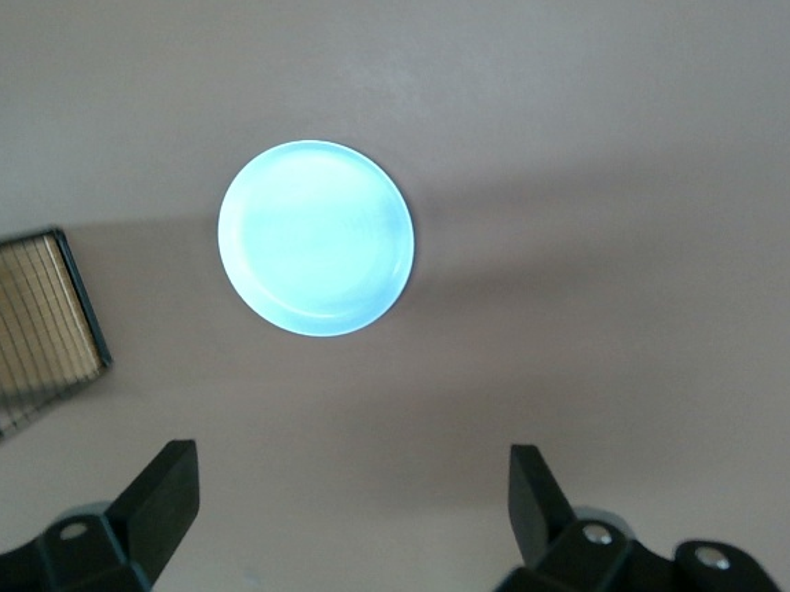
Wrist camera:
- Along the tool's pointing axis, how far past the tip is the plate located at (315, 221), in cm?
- 34.8cm
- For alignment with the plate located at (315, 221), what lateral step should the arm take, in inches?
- 2.4in left
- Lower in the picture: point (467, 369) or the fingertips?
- the fingertips
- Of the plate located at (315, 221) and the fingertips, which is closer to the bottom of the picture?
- the fingertips
